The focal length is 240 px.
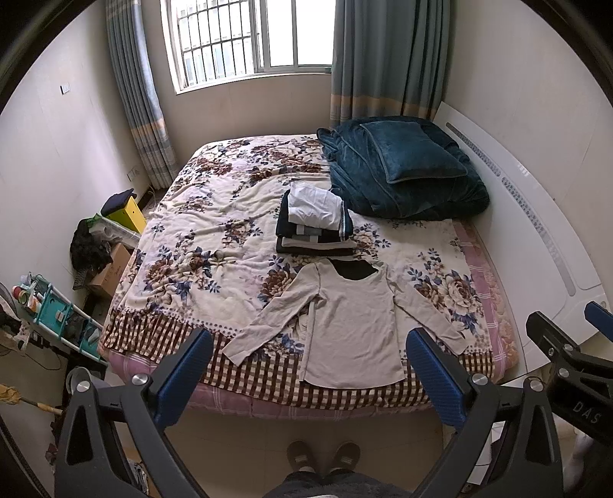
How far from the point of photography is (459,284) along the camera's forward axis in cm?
85.2

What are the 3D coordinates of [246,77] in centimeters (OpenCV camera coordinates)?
(-49.7, -147.1, 147.4)

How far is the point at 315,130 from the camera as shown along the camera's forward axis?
1.834 m

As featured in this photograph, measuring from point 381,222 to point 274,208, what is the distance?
51.2cm

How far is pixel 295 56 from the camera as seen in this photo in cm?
139.8

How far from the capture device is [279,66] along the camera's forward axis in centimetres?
146.7

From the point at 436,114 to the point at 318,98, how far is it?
939mm

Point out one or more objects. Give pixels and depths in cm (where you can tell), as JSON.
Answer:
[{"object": "shelf cart", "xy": [58, 310]}, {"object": "floral blanket", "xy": [215, 238], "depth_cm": 100.6}, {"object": "pillow", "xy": [402, 169], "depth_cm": 87.6}]

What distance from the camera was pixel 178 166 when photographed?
2103 mm

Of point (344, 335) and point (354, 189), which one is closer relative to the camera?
point (344, 335)

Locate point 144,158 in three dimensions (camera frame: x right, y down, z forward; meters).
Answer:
(-1.649, -0.996, 1.807)

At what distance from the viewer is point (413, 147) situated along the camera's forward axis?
0.925 metres

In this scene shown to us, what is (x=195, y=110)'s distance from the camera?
5.418 feet

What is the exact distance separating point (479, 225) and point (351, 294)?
83.2 cm

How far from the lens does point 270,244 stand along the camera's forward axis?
0.976 metres

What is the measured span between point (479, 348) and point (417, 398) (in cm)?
32.3

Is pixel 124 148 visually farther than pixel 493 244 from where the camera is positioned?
Yes

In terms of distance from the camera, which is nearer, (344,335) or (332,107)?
(344,335)
